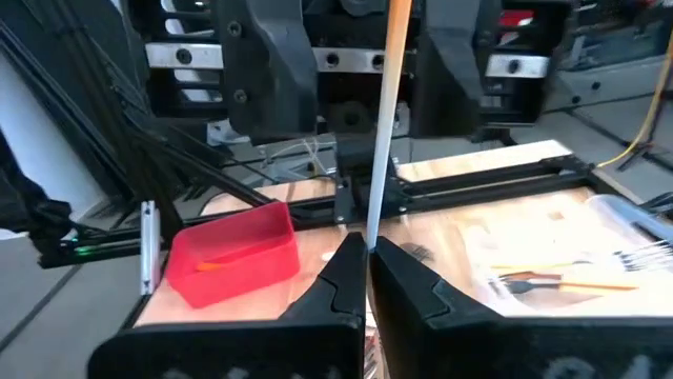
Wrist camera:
From the lens, the spot at (324, 68) is about 15cm away.
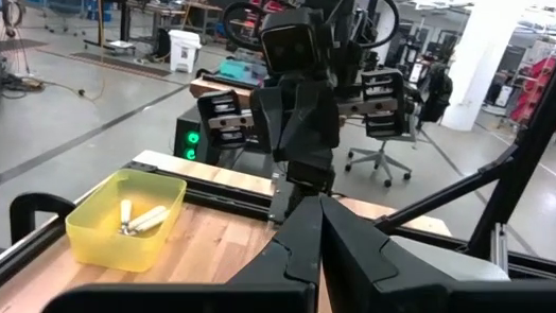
From the lens, the spot at (72, 124) is about 305cm away.
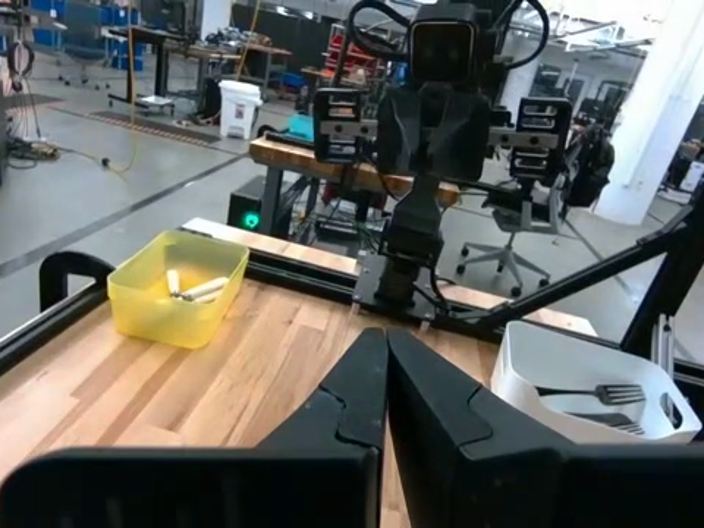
From the lens, the spot at (335, 209) is about 305cm away.
